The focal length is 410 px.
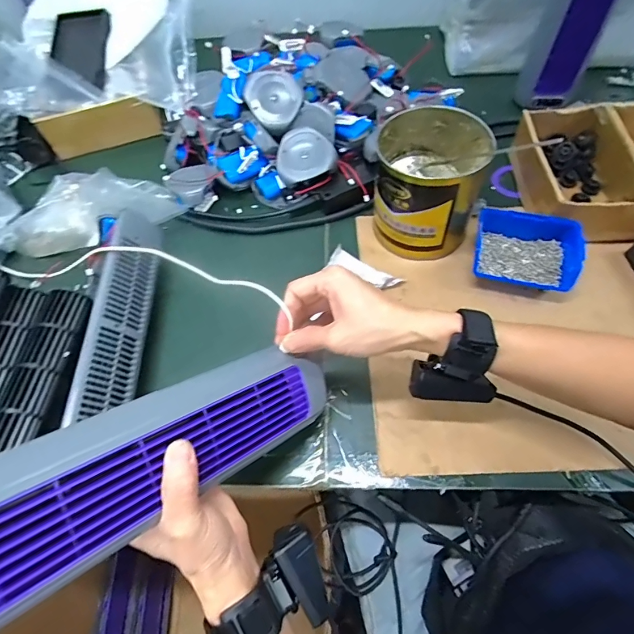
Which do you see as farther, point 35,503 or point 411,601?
point 411,601

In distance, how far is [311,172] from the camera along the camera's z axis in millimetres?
541

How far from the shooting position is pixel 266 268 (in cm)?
55.3

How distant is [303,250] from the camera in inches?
21.51

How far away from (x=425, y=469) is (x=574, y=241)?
0.304m

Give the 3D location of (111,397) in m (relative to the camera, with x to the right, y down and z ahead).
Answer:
(-0.199, 0.078, 0.398)

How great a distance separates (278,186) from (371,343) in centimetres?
31.3

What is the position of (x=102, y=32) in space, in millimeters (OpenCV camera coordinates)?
(-326, -433, 623)

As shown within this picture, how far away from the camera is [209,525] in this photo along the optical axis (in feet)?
0.903

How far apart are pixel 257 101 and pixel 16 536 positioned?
0.523 metres

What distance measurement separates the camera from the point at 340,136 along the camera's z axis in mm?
560

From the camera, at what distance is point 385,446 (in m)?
0.404

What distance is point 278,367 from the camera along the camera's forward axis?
0.365 meters

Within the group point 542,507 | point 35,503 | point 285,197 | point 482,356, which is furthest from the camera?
point 285,197

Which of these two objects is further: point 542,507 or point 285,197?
point 285,197

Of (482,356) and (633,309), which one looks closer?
(482,356)

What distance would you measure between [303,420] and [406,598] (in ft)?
0.936

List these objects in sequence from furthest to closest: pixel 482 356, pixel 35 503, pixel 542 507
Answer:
pixel 542 507 > pixel 482 356 > pixel 35 503

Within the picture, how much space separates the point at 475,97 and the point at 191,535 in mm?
784

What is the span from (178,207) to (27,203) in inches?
10.03

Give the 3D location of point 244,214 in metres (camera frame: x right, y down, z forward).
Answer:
(-0.100, -0.141, 0.565)

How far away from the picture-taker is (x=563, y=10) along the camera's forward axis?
0.517 metres

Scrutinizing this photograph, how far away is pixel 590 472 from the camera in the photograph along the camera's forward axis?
1.259ft
